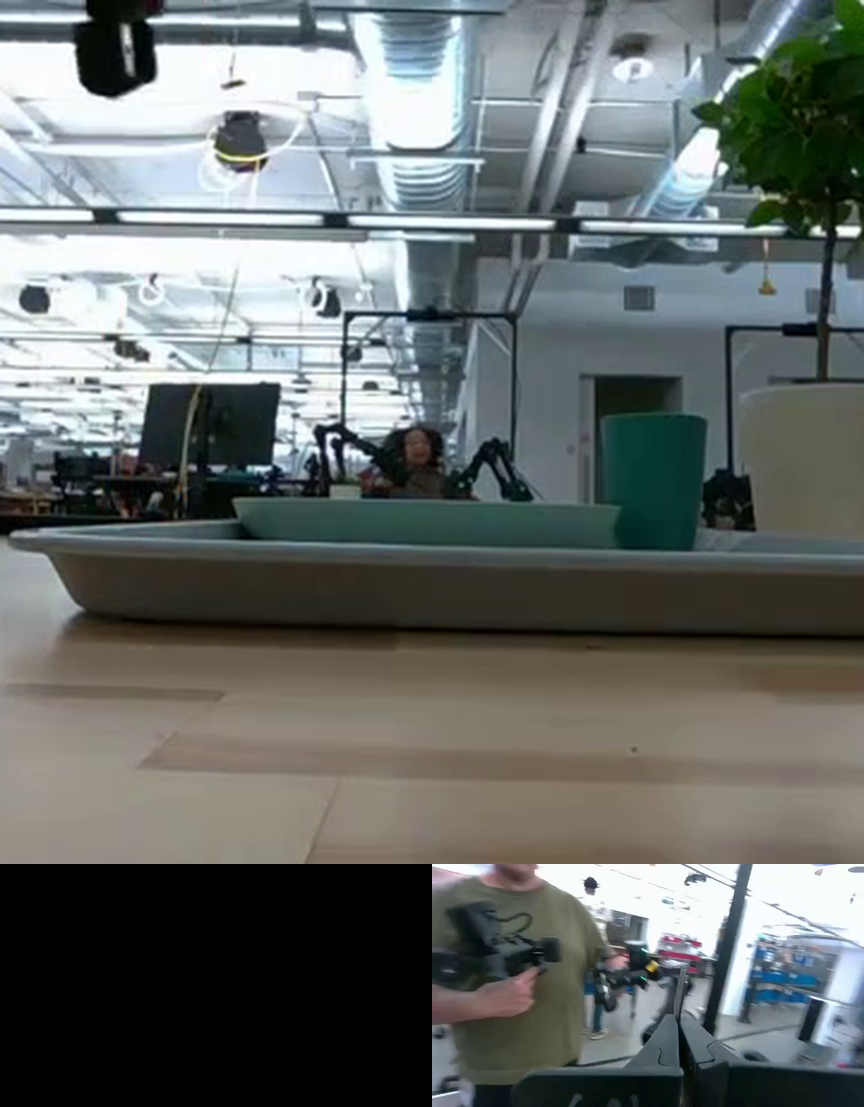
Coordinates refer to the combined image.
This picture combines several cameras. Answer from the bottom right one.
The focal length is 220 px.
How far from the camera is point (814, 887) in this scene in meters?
3.609

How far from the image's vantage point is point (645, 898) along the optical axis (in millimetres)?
3948

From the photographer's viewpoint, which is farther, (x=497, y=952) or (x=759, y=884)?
(x=759, y=884)

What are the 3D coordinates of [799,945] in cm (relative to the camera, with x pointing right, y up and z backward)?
(274.0, 74.7, -399.4)

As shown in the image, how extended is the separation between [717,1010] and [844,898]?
4536 mm

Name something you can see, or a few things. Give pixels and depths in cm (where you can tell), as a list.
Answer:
- person (520,986): 42.0 cm
- fork (681,992)

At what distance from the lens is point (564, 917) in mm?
564

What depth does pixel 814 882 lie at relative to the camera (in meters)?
3.580

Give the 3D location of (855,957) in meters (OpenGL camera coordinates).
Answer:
(3.283, 0.468, -3.486)

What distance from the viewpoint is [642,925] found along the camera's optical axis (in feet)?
13.340

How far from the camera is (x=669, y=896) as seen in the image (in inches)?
159.42

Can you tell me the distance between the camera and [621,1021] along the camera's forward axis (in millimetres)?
3045

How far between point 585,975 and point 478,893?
0.298m

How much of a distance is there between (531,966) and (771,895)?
14.417ft

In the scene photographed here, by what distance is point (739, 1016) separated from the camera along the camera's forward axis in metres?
4.002

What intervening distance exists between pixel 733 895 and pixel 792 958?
433.2 centimetres

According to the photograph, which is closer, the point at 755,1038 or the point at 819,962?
the point at 755,1038

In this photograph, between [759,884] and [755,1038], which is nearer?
[755,1038]
